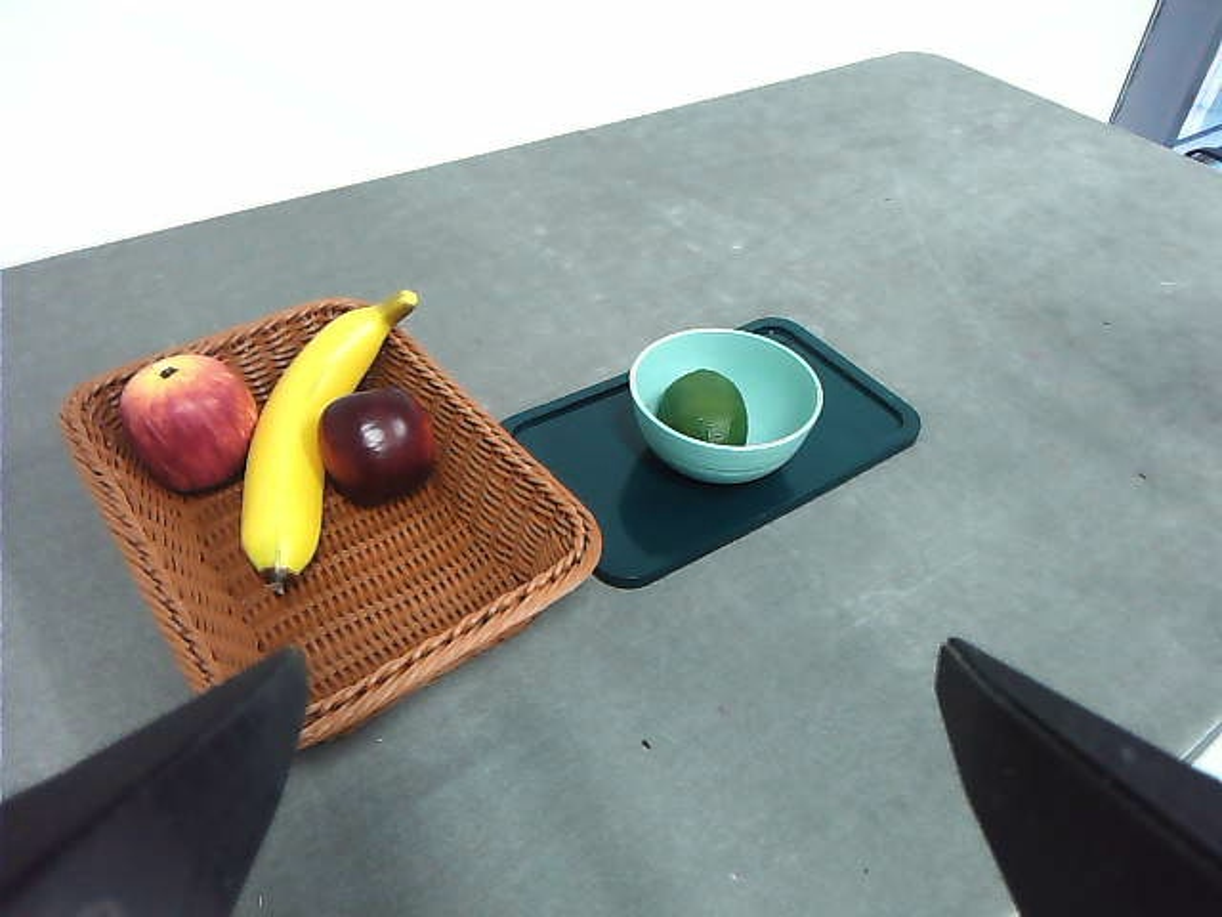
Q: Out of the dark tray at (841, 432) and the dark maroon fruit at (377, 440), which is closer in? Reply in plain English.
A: The dark tray at (841, 432) and the dark maroon fruit at (377, 440) differ in depth, and the closer of them is the dark maroon fruit.
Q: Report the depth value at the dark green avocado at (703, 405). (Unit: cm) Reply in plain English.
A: The dark green avocado at (703, 405) has a depth from the camera of 54.3 cm.
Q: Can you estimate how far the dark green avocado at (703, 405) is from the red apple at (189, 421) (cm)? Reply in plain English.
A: The red apple at (189, 421) and the dark green avocado at (703, 405) are 29.6 cm apart.
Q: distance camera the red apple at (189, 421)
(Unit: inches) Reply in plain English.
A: Along the camera's viewing axis, the red apple at (189, 421) is 18.9 in out.
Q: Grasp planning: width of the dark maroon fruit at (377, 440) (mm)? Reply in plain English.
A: Measured across, the dark maroon fruit at (377, 440) comes to 62 mm.
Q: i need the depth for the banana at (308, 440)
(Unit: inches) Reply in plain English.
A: Looking through the camera, the banana at (308, 440) is about 19.6 in away.
